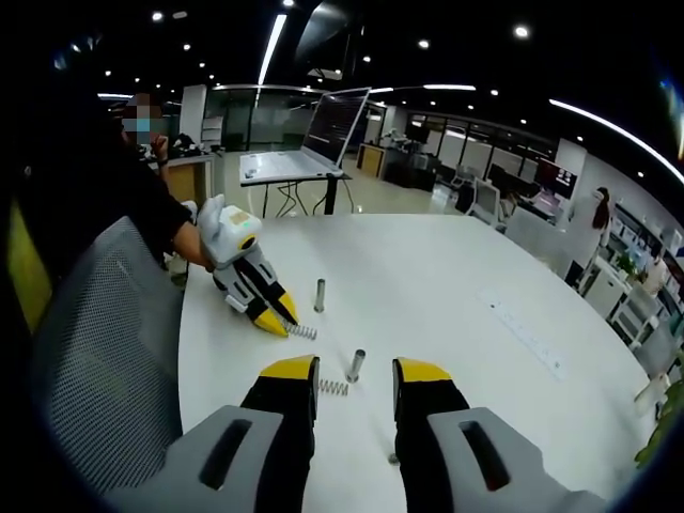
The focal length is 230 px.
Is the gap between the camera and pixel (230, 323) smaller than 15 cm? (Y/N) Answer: N
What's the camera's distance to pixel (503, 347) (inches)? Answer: 12.9 in
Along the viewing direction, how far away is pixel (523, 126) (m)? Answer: 3.558 m
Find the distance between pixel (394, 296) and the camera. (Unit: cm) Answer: 41.3 cm
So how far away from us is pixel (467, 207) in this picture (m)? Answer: 4.029 m
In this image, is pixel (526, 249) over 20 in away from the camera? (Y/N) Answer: Y
